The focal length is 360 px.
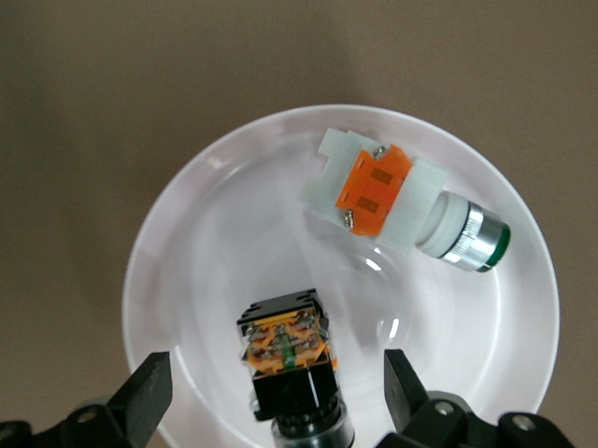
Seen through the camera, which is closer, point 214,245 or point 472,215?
point 472,215

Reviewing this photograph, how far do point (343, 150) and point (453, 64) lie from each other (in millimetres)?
67

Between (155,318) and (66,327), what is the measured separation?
52 millimetres

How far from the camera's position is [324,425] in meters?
0.145

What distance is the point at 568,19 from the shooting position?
0.156 metres

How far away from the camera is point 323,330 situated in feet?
0.501

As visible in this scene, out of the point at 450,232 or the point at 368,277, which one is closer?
the point at 450,232

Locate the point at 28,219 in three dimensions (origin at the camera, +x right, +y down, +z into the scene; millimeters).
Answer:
(-134, -3, 176)

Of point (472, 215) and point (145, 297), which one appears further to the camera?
point (145, 297)

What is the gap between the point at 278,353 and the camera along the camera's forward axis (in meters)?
0.147

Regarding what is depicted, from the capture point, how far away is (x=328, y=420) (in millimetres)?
146

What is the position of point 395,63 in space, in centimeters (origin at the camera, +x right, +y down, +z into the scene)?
(4.2, -7.3, 16.1)

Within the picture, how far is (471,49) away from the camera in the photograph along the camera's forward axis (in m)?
0.159

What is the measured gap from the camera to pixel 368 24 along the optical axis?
0.160 m

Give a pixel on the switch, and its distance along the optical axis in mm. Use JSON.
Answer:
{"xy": [288, 359], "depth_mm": 146}

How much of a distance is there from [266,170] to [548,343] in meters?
0.141

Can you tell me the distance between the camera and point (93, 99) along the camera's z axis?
0.554ft

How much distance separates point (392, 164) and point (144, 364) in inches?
4.72
